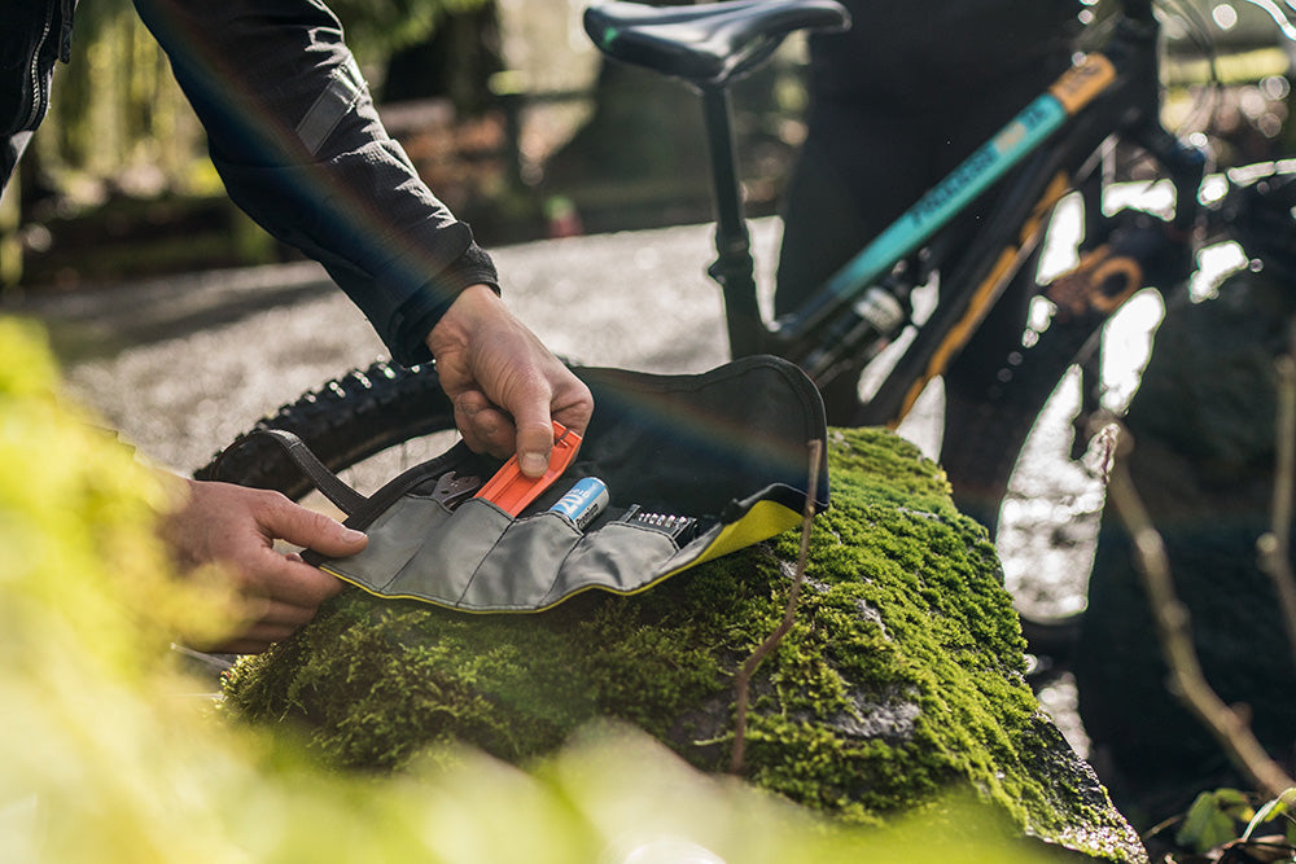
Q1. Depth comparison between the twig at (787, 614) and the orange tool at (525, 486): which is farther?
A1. orange tool

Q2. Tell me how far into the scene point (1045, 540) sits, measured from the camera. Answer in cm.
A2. 205

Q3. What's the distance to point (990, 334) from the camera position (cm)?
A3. 161

